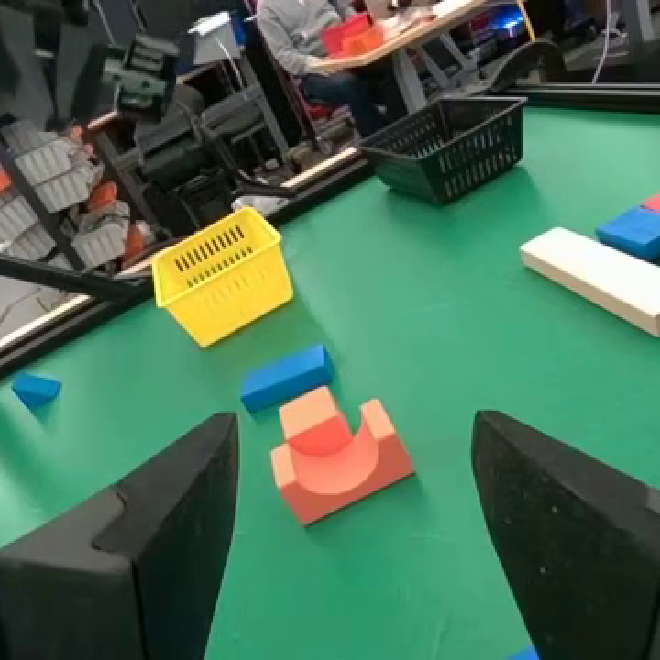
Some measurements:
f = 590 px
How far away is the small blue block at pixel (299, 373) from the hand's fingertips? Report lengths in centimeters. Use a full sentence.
The small blue block at pixel (299, 373) is located 27.2 centimeters from the end effector's fingertips.
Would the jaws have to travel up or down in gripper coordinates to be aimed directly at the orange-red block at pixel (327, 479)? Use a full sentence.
In the gripper's own frame, the vertical direction toward the orange-red block at pixel (327, 479) is down.
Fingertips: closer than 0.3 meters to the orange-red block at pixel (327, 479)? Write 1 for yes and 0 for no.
1
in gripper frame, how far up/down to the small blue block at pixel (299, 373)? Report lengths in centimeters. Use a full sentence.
The up/down move of the end effector in its own frame that lines it up with the small blue block at pixel (299, 373) is 10.3 centimeters down.
